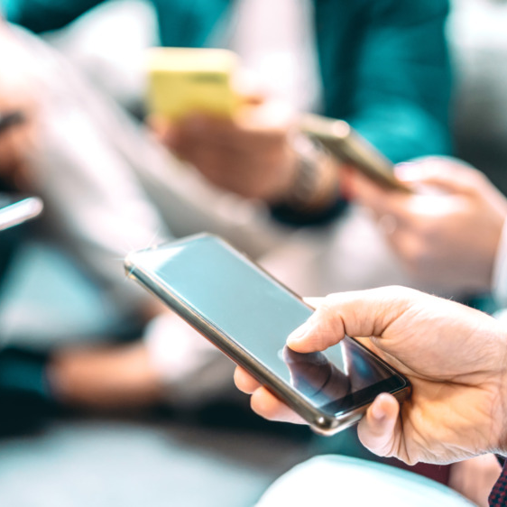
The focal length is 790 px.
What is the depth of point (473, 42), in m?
0.93
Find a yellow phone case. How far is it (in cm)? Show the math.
Position in the image: (191, 82)
Opposite edges: (149, 81), (232, 83)
Size in the image = sqrt((232 - 149)**2 + (83 - 81)**2) = 83 px
Actual size ~ 7.4 cm
Distance = focal length * actual size / size in the image = 790 * 7.4 / 83 = 70.4 cm
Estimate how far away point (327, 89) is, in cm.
88.2
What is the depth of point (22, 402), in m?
0.66
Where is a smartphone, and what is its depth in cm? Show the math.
Position in the image: (262, 328)
Opposite edges: (143, 250), (403, 399)
Size in the image = sqrt((403 - 143)**2 + (399 - 250)**2) = 300 px
Actual size ~ 14.4 cm
Distance = focal length * actual size / size in the image = 790 * 14.4 / 300 = 37.9 cm
